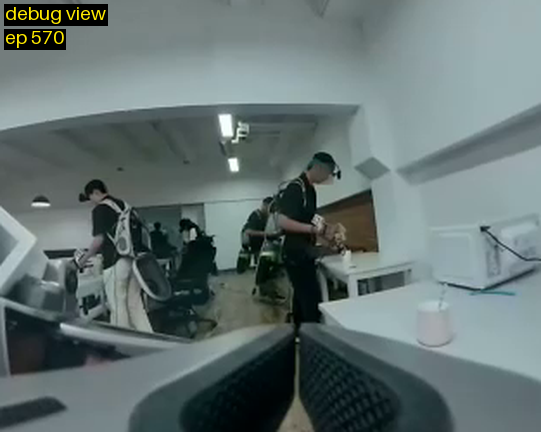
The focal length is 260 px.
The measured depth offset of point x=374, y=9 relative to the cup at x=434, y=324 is 137 cm.
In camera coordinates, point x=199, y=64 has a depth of 198 cm.
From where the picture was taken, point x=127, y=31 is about 193 cm away.
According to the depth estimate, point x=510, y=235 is 75 cm from the camera.
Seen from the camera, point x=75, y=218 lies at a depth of 551 cm.
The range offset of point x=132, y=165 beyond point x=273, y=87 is 377 cm.
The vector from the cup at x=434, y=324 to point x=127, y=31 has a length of 295 cm.
